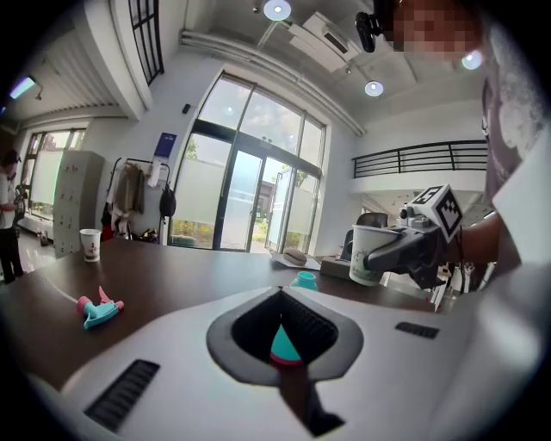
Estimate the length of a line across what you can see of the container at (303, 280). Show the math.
True span ≈ 3.0 cm
Edges: (294, 278), (316, 281)
Apparent span = √((316 − 294)² + (281 − 278)²) = 22 px
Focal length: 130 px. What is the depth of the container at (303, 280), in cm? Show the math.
Depth = focal length × true span / apparent span = 130 × 3.0 / 22 = 17.7 cm
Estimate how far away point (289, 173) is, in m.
3.214
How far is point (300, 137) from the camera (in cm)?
319.7
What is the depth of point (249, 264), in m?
0.547
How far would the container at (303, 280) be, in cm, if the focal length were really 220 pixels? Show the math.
Depth = focal length × true span / apparent span = 220 × 3.0 / 22 = 30.0 cm
